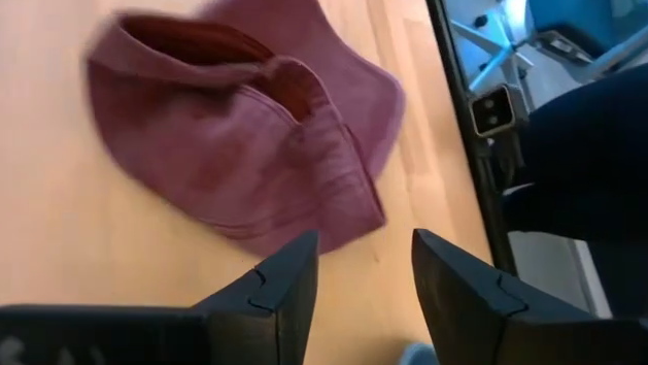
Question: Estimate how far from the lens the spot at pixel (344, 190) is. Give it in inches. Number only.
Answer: 9.2

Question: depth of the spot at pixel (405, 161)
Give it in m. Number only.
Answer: 0.330

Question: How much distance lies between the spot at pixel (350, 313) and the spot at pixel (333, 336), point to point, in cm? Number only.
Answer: 2.2

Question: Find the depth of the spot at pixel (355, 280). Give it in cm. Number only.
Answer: 27.0

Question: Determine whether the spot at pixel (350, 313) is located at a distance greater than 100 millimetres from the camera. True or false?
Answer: True

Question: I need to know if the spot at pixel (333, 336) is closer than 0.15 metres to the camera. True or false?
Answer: False

